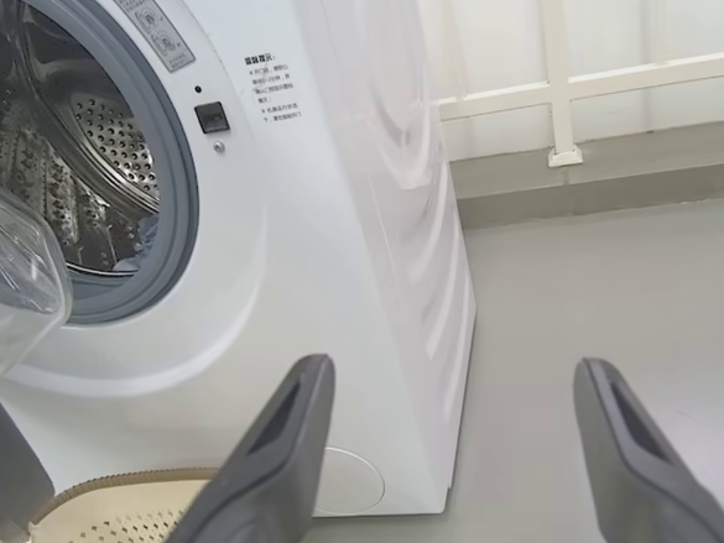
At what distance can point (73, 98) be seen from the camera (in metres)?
0.731

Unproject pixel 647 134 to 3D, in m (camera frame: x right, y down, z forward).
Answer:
(0.590, -0.285, 1.193)

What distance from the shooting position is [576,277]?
38.03 inches

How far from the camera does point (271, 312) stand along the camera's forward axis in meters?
0.511

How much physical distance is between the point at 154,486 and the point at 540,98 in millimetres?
876

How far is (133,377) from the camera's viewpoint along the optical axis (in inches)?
24.04

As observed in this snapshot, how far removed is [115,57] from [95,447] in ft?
1.331

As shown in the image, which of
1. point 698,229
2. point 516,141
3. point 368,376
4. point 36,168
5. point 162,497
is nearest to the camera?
point 368,376

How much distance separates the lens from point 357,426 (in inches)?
21.93

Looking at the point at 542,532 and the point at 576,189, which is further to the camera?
the point at 576,189

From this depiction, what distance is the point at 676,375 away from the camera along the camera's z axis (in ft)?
2.328

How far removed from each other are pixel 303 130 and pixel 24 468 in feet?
0.837

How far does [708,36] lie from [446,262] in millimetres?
753

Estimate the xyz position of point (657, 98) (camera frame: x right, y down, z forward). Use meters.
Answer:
(0.585, -0.345, 1.141)

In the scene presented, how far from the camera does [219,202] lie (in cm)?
49.1

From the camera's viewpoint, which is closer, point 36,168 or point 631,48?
point 36,168

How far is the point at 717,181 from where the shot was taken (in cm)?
106.4

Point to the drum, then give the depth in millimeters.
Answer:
(102, 140), 766 millimeters
